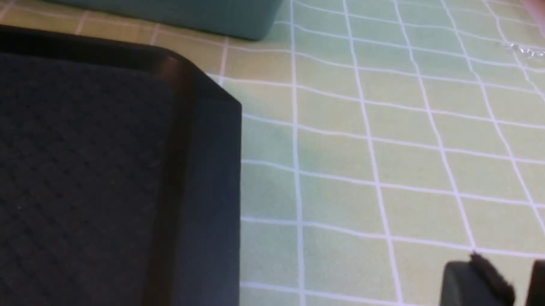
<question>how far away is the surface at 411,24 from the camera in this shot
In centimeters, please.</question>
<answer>41.1 cm.</answer>
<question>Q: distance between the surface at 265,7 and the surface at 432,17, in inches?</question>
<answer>6.6 in.</answer>
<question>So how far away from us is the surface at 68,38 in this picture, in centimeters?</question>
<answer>28.9 cm.</answer>
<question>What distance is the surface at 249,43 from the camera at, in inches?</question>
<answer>13.8 in.</answer>
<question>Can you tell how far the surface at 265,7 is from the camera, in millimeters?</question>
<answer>326 mm.</answer>
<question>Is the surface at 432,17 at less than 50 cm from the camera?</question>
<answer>Yes.</answer>
